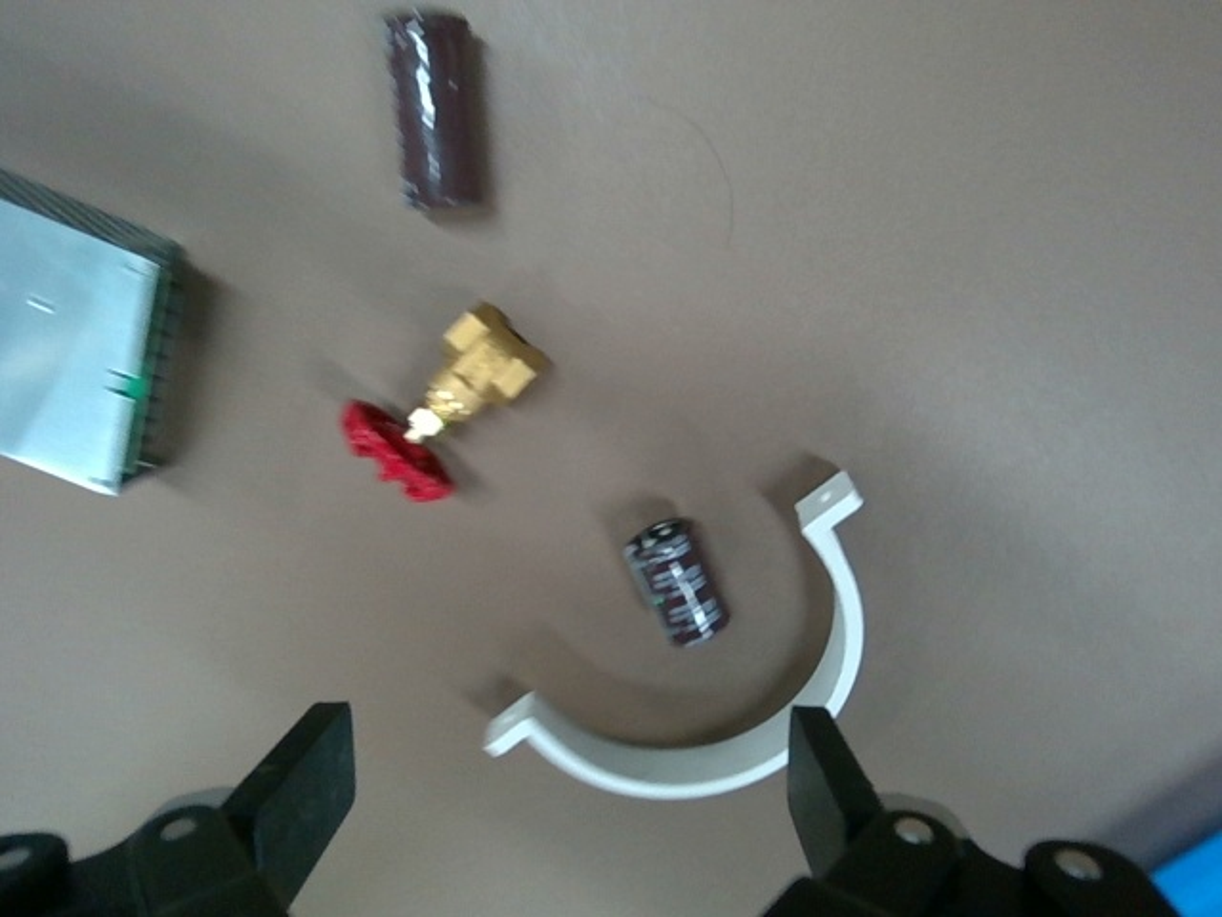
Vertical direction in the photo, the grey box @ <77, 363> to the black electrolytic capacitor @ <676, 581>: down.
The maroon cylinder @ <434, 106> is the target; the vertical direction the grey box @ <77, 363> needs to travel in the image is up.
Moving the black electrolytic capacitor @ <676, 581> over to the maroon cylinder @ <434, 106> requires a horizontal shift in the frame to the left.
For the red handle @ <396, 451> to get to the black electrolytic capacitor @ <676, 581>, it must be dragged across the image to the right.
